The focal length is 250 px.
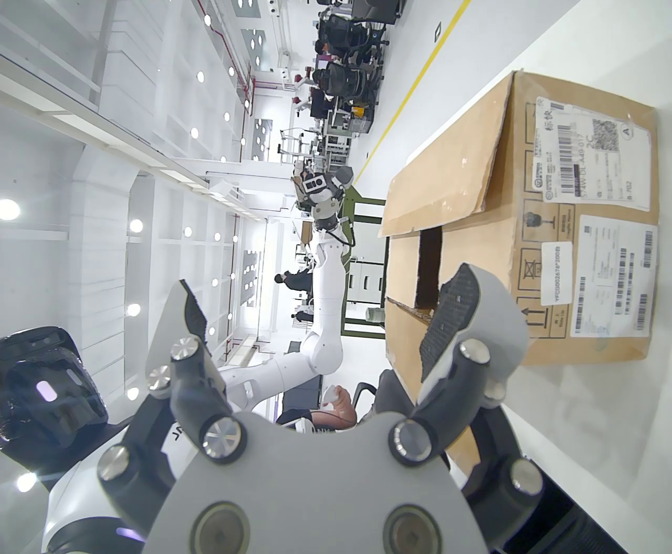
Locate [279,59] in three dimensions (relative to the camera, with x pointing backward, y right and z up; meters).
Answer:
(-5.618, -1.054, 4.805)

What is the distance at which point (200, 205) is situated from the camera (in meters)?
5.48

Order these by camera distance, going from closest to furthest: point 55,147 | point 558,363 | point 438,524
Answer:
point 438,524 < point 558,363 < point 55,147

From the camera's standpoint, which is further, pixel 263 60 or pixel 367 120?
pixel 263 60

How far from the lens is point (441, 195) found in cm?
28.8

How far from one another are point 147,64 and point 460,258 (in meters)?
5.14

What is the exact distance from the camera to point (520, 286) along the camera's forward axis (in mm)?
181

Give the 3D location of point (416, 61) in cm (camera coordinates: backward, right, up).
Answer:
(-239.3, 92.6, 206.0)

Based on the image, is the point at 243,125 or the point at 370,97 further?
the point at 243,125

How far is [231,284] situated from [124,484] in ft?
23.64

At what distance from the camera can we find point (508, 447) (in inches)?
2.53

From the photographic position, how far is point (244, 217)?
22.728ft

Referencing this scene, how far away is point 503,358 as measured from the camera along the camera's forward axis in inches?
2.78

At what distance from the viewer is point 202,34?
438.7 centimetres

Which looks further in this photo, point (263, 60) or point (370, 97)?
point (263, 60)

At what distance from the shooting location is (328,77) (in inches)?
150.91

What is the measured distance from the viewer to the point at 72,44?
8.367 ft

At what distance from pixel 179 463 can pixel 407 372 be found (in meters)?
0.33

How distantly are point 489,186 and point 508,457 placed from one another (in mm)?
216

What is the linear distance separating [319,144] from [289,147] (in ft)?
3.31

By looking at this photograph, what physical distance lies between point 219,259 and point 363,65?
16.532ft

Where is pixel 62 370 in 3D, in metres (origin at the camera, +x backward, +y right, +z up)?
(-0.401, -0.452, -0.182)

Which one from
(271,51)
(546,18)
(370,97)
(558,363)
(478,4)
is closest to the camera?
(558,363)
